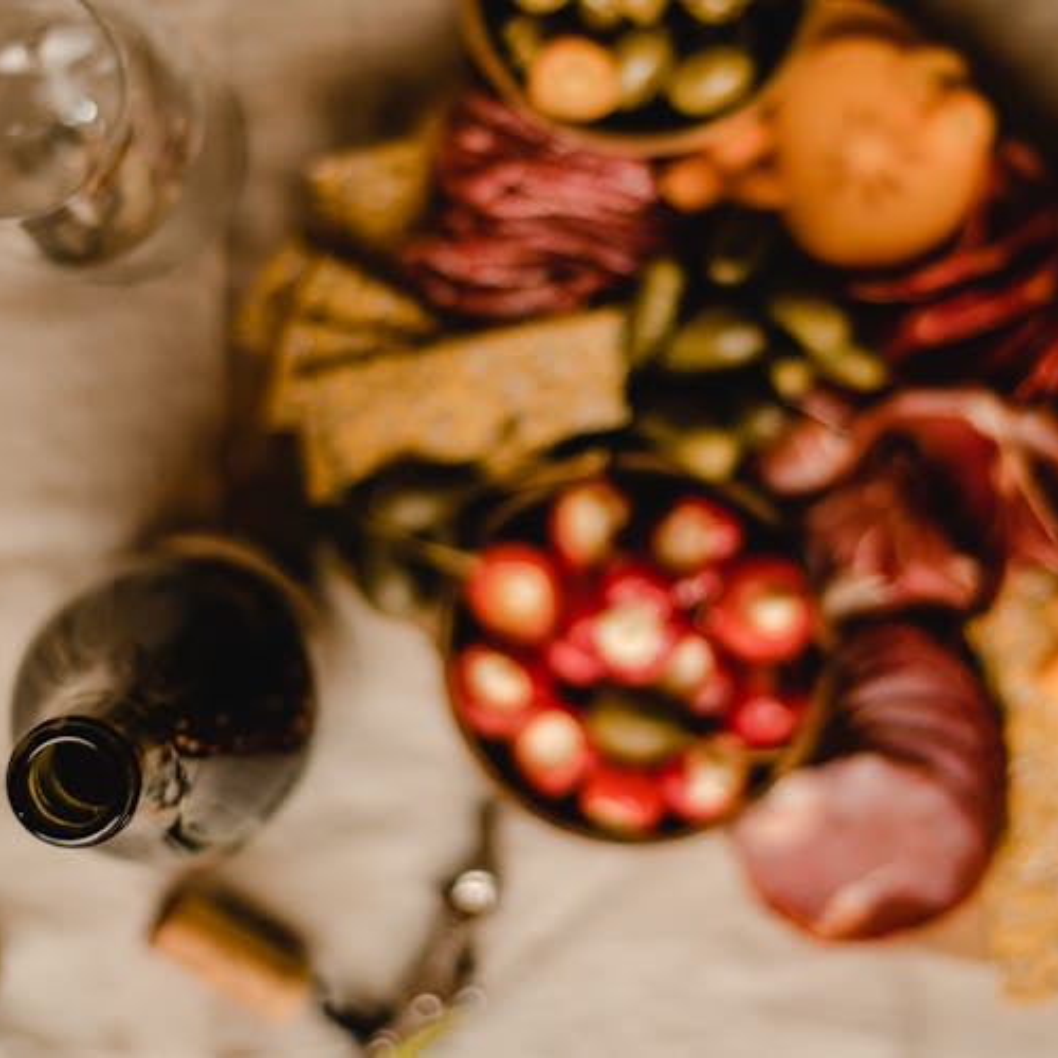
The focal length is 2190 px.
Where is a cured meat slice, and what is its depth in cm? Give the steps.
Pixel: (862, 847)
Opposite edges: (737, 847), (991, 845)
Apparent size = √((991 − 737)² + (847 − 845)²) = 254 px
Actual size ≈ 7.1 cm
Distance from the camera = focal length × actual size ÷ apparent size = 2190 × 7.1 ÷ 254 = 61.2 cm
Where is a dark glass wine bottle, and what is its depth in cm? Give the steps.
Pixel: (166, 707)
Opposite edges: (47, 838), (280, 576)
Apparent size = √((280 − 47)² + (838 − 576)²) = 351 px
Actual size ≈ 8.7 cm
Distance from the camera = focal length × actual size ÷ apparent size = 2190 × 8.7 ÷ 351 = 54.3 cm
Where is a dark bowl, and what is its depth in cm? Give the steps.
Pixel: (652, 500)
Opposite edges: (618, 843), (635, 458)
Apparent size = √((635 − 618)² + (843 − 458)²) = 385 px
Actual size ≈ 10.4 cm
Distance from the camera = focal length × actual size ÷ apparent size = 2190 × 10.4 ÷ 385 = 59.2 cm
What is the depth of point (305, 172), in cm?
63.1
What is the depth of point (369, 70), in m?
0.63
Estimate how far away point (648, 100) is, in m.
0.59
